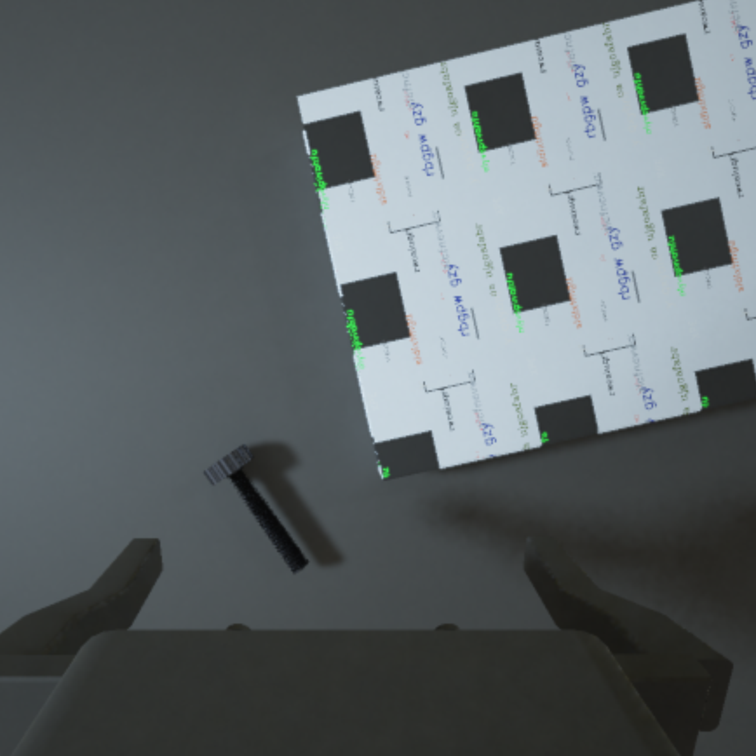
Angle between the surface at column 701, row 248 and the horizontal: 0 deg
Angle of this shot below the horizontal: 86 deg
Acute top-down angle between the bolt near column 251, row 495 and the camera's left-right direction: 55 deg
